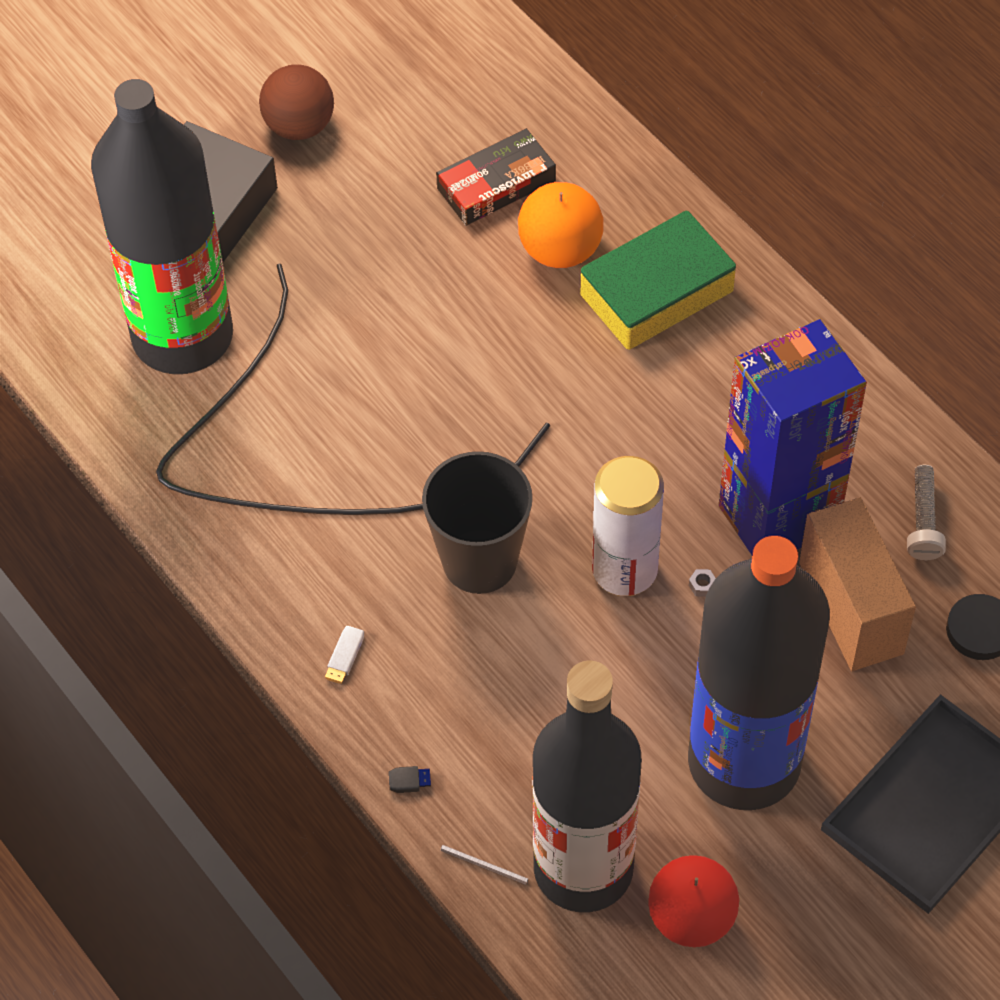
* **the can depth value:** 2.0 m
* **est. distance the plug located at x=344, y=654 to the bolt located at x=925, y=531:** 0.5 m
